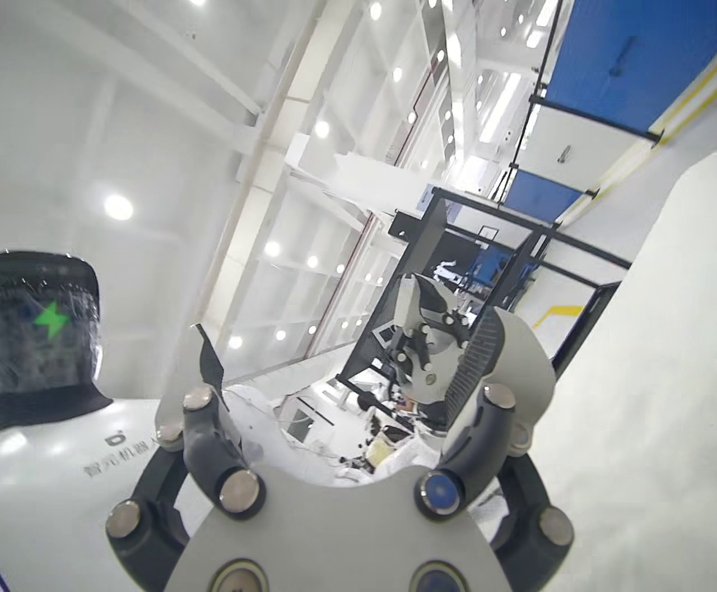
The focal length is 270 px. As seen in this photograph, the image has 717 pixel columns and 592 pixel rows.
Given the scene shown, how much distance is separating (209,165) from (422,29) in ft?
11.325

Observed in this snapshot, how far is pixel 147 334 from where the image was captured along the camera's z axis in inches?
114.67

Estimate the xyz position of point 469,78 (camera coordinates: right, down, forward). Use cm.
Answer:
(192.5, -340.3, 405.4)

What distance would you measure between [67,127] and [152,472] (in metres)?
3.001

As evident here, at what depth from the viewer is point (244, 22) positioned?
2414mm

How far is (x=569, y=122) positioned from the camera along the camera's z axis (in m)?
2.499

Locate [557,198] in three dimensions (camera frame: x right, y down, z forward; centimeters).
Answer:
(272.8, -123.6, 337.1)

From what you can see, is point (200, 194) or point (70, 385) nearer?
point (70, 385)

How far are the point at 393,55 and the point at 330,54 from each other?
1377 millimetres

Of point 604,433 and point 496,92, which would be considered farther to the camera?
point 496,92

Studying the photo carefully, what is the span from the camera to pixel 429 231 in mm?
931

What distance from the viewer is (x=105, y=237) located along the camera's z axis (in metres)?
2.310

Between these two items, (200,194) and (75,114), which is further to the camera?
(200,194)

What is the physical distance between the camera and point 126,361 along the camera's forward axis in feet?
9.311

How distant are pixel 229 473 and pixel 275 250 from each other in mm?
3749

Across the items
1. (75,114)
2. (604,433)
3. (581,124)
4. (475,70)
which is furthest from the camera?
(475,70)

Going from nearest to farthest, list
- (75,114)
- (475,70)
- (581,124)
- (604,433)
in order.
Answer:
(604,433)
(75,114)
(581,124)
(475,70)

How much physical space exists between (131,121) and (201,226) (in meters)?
1.095

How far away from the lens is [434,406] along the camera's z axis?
244 millimetres

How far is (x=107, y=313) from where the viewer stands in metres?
2.535

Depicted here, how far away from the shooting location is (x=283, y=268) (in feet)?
12.706

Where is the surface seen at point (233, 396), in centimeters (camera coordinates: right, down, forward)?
(-21.0, 18.9, 49.0)

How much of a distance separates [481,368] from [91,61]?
311.4 centimetres
